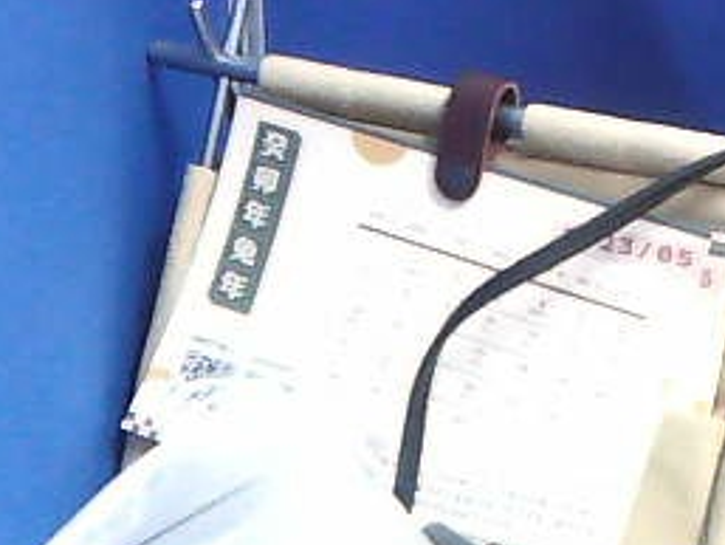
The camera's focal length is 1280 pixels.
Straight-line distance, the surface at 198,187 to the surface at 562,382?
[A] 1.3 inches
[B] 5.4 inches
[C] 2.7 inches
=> B
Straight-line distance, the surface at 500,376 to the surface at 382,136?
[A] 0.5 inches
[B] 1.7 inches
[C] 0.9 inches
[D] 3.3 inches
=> D
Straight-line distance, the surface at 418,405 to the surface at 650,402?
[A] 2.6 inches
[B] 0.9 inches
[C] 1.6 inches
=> A
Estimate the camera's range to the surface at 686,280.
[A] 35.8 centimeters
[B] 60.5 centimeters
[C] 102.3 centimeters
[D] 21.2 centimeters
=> A
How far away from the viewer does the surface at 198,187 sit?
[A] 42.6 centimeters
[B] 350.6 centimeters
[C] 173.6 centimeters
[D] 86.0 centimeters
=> A
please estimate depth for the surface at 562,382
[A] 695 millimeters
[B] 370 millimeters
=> B
